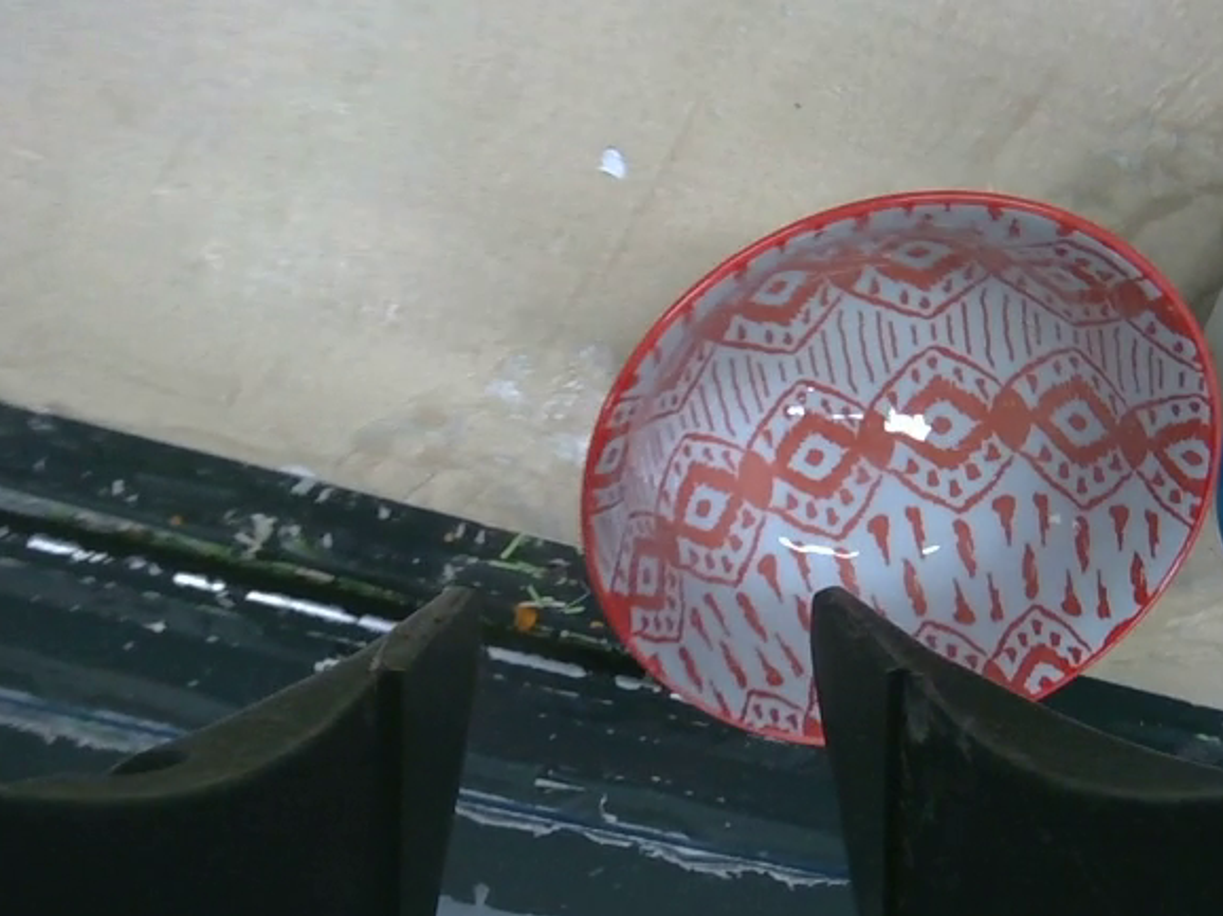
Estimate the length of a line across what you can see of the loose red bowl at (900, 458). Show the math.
True size ≈ 11.6 cm
Edge pixels: (583, 525), (1217, 396)
Size in pixels = √((1217 - 583)² + (525 - 396)²) = 647 px
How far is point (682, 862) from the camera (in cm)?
28.3
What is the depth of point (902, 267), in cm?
17.2
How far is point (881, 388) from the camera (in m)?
0.20
